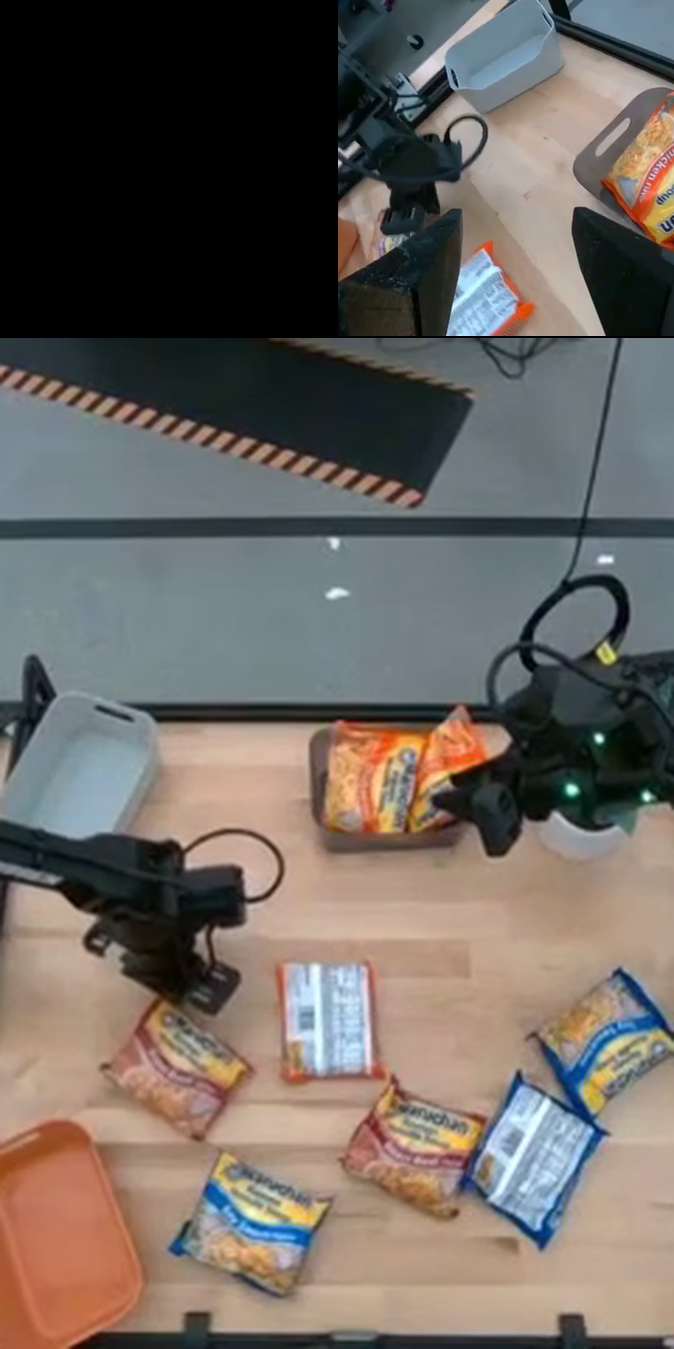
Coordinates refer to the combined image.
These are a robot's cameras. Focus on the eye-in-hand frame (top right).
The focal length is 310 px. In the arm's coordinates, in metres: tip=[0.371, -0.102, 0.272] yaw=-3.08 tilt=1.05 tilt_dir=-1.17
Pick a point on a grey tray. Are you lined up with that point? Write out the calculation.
Grey tray: pixel (608, 156)
Spot straight below the gripper: (637, 319)
Error right in the image ~ 0.018 m (measured in the arm's xy plane; from this camera angle, the point appears left of the landing spot)
Error up in the image ~ 0.169 m
Image right, in the arm's axes = (cos(yaw), sin(yaw)) = (cos(-3.08), sin(-3.08)) = (-0.998, -0.062)
Image up, in the arm's axes = (-sin(yaw), cos(yaw)) = (0.062, -0.998)
Move = error right * image right + error up * image up = 0.018 * (-0.998, -0.062) + 0.169 * (0.062, -0.998) = (-0.007, -0.170) m
Goal = tip + move = (0.371, -0.102) + (-0.007, -0.170) = (0.364, -0.272) m
Distance to move = sqrt((-0.007)**2 + (-0.170)**2) = 0.170 m
Lined up (within 0.02 m)? 0.170 >= 0.02, so no
